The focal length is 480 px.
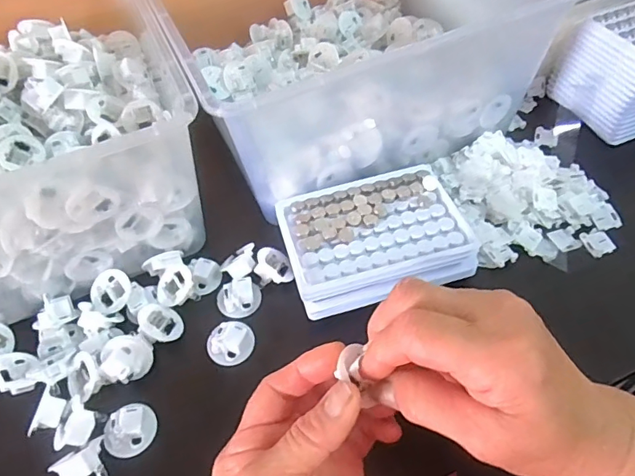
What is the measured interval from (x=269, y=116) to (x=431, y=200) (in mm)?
164

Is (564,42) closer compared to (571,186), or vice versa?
(571,186)

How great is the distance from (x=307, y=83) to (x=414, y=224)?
18.0 centimetres

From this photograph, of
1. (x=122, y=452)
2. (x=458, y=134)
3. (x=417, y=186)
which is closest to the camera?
(x=122, y=452)

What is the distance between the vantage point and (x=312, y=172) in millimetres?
393

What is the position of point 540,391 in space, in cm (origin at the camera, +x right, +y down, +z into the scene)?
(9.0, 6.2, 19.5)

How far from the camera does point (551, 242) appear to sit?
378 millimetres

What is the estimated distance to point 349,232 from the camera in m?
0.353

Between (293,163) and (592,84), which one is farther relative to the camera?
(592,84)

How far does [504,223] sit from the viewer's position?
0.387m

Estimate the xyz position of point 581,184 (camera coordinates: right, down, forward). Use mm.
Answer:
(219, -45, 400)

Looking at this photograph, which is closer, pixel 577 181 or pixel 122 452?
pixel 122 452

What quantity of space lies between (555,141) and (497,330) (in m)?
0.311

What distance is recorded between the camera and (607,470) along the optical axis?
222mm

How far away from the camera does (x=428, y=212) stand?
1.197 ft

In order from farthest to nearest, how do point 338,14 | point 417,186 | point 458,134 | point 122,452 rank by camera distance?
1. point 338,14
2. point 458,134
3. point 417,186
4. point 122,452

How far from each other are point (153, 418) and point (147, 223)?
0.136m

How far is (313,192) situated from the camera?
389mm

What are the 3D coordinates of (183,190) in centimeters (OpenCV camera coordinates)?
(-9.8, -3.5, 35.4)

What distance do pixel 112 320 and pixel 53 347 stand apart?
4.4cm

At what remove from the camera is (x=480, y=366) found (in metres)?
0.203

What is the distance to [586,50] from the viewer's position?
43.9 centimetres

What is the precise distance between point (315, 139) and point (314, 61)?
0.115 metres
